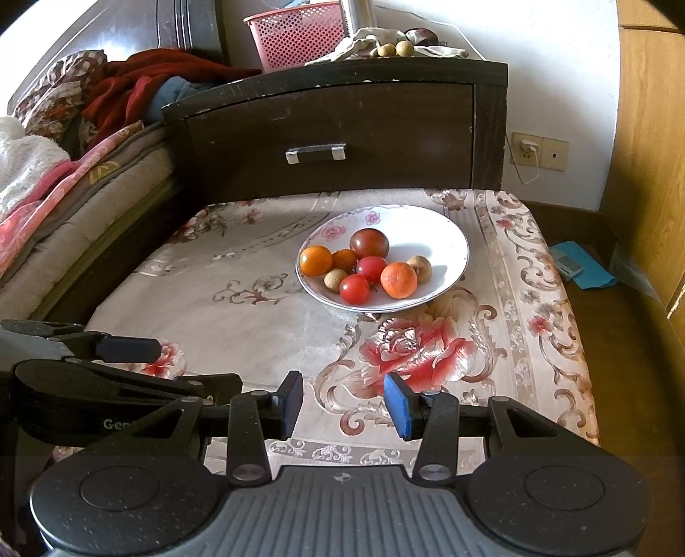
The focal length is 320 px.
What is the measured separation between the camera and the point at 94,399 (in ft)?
0.28

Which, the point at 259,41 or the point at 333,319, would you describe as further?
the point at 259,41

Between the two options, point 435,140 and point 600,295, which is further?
point 600,295

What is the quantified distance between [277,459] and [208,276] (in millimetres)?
275

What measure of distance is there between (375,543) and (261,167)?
52.7 centimetres

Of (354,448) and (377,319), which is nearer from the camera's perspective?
(354,448)

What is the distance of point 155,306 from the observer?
0.37 metres

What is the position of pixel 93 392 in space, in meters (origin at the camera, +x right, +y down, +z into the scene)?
(-0.094, 0.034, 0.088)

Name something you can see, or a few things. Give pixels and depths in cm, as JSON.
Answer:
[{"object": "pink basket", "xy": [296, 34], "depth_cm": 46.4}, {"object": "white floral plate", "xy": [445, 239], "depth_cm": 34.1}, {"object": "dark bedside cabinet", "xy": [342, 142], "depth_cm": 42.3}, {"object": "dark red tomato", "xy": [369, 243], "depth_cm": 32.8}]

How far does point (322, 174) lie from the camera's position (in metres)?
0.47

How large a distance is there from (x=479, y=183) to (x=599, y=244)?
644mm

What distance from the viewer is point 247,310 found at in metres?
0.35

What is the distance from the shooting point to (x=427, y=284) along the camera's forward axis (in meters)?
0.32

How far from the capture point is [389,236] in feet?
1.26

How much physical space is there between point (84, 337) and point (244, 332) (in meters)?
0.18

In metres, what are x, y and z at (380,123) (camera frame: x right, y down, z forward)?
(0.051, -0.250, 0.393)

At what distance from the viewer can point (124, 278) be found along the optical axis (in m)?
0.42

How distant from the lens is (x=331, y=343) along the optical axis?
0.974 ft
